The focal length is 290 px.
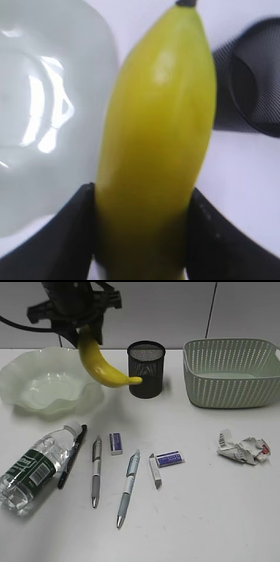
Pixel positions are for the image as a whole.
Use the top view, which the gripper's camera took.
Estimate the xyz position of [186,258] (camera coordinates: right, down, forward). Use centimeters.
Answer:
(1.7, 4.4, 10.9)

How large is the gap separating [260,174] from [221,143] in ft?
0.186

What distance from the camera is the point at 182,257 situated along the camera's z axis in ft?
0.341

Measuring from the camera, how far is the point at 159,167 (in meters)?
0.081

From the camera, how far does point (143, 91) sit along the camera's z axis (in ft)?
0.245

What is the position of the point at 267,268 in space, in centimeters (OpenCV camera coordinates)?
(2.9, 2.9, 6.7)

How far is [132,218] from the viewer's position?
0.292ft

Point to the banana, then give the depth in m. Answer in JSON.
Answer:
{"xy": [155, 146], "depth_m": 0.078}

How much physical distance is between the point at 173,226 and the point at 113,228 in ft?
0.063

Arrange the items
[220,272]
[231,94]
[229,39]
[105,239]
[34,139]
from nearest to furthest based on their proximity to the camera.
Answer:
[220,272]
[105,239]
[231,94]
[34,139]
[229,39]

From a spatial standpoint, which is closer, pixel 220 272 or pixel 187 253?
pixel 220 272

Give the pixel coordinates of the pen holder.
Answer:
(272, 82)

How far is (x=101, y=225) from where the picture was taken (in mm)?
100

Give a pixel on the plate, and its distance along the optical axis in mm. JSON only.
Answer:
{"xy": [10, 111], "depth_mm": 256}

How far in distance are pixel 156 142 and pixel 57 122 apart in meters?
0.201

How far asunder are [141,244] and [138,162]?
0.096 feet

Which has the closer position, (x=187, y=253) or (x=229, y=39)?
(x=187, y=253)

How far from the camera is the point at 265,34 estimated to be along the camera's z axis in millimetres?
208

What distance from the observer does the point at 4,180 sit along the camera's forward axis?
264 millimetres

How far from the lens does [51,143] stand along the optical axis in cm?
26.5
